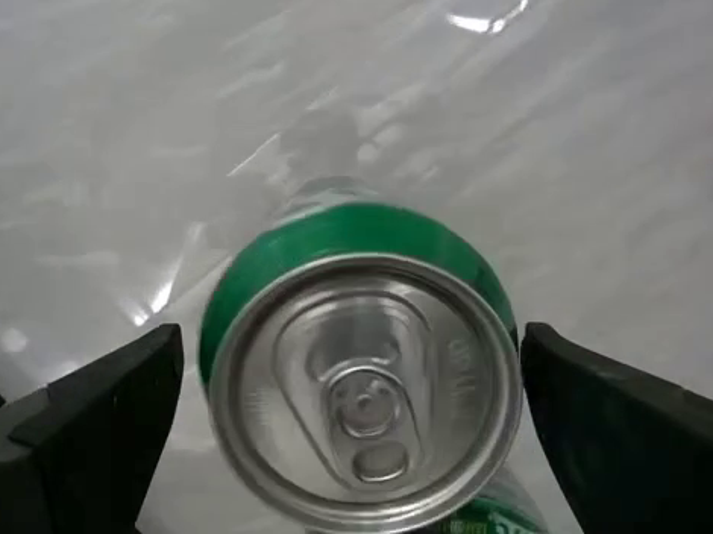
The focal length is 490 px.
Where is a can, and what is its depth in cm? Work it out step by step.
Position in the image: (360, 372)
Opposite edges: (241, 251), (482, 486)
Span in pixels = √((482 - 241)² + (486 - 251)²) = 337 px
Real span ≈ 7.2 cm
Distance from the camera = focal length · real span / span in pixels = 490 · 7.2 / 337 = 10.5 cm
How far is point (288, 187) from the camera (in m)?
0.204
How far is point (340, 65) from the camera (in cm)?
19.1
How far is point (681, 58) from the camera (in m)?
0.188
